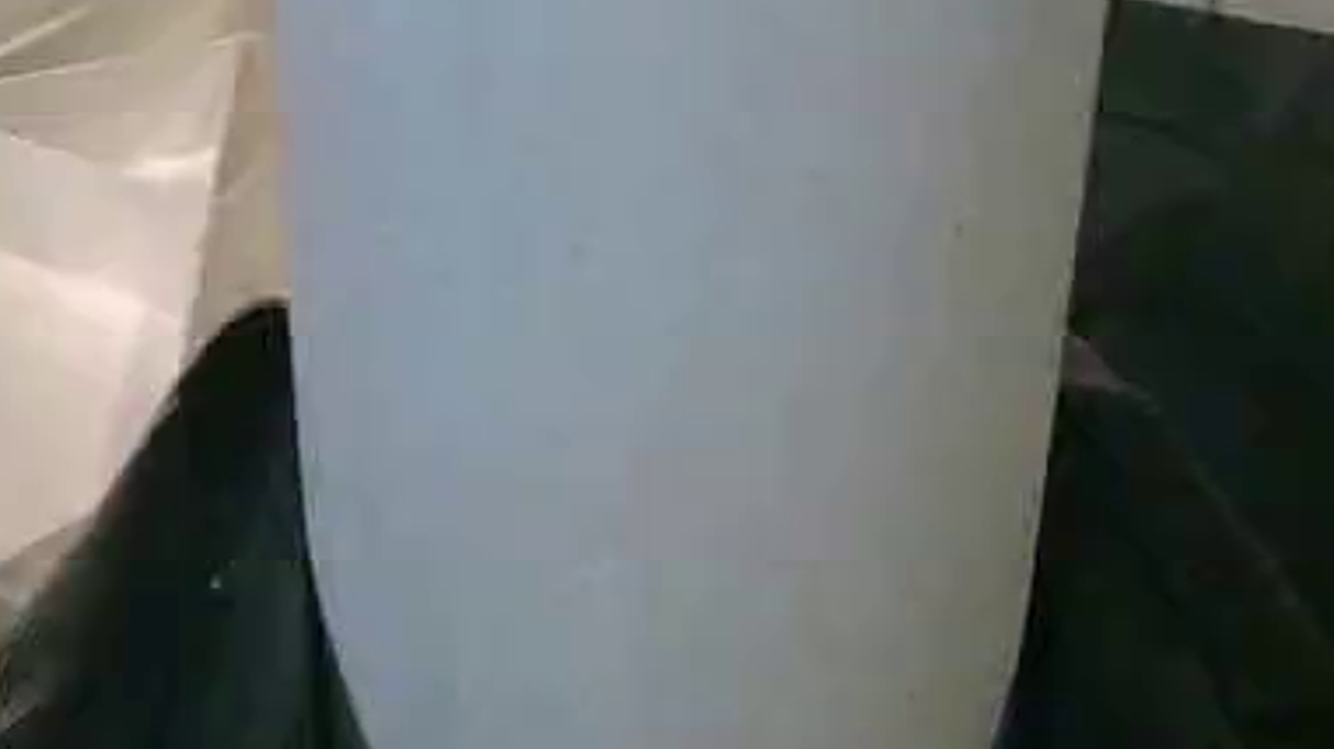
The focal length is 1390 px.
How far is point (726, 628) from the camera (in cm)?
6.5
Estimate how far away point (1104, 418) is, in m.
0.079
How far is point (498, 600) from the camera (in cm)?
6.7
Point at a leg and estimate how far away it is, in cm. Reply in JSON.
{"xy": [688, 82], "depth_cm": 5.6}
